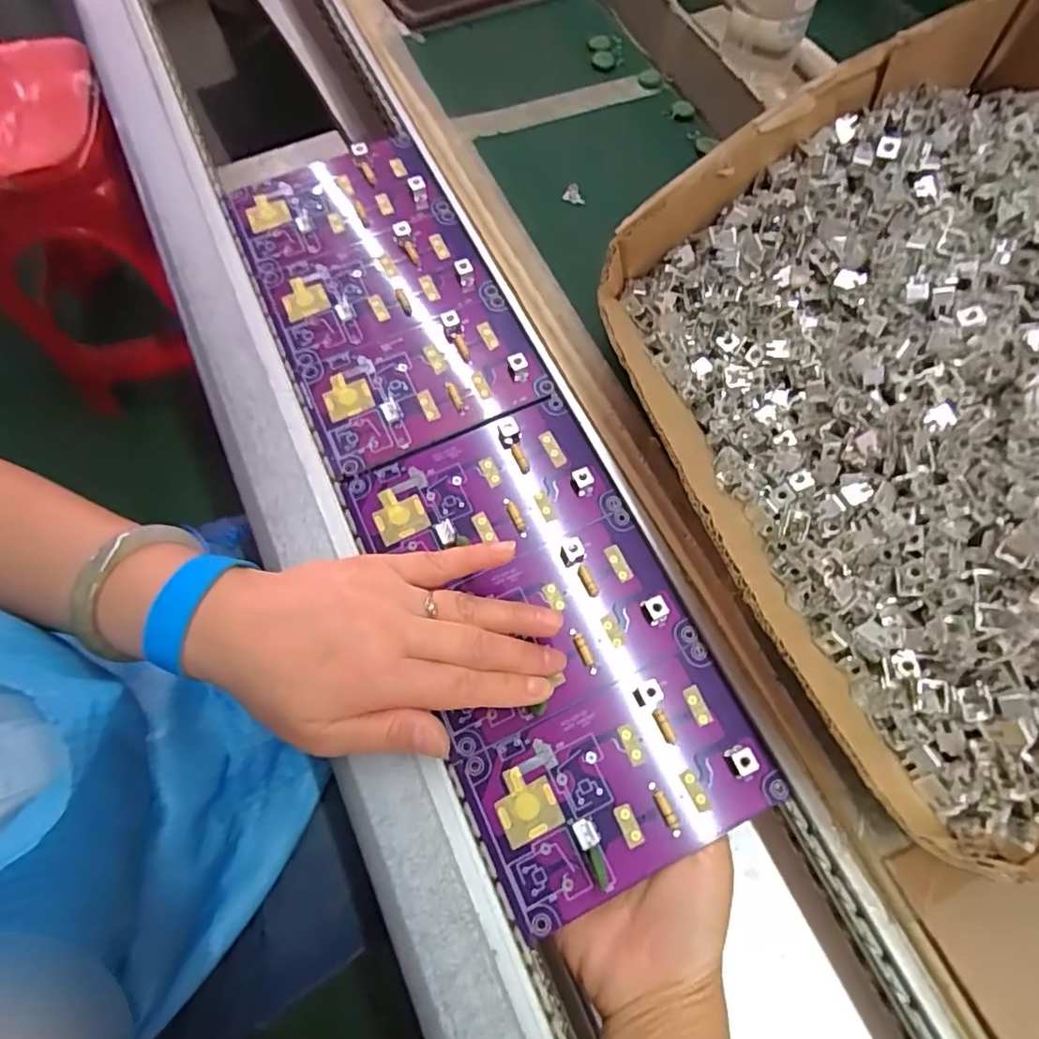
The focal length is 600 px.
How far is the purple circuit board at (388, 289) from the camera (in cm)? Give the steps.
Opposite edges: (334, 157), (447, 439)
True size ≈ 20.6 cm
Size in pixels = √((447 - 334)² + (439 - 157)²) = 304 px
Depth = focal length × true size / size in pixels = 600 × 20.6 / 304 = 40.7 cm
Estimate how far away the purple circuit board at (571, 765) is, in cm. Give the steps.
Opposite edges: (418, 451), (657, 872)
True size ≈ 25.8 cm
Size in pixels = √((657 - 418)² + (872 - 451)²) = 484 px
Depth = focal length × true size / size in pixels = 600 × 25.8 / 484 = 32.0 cm
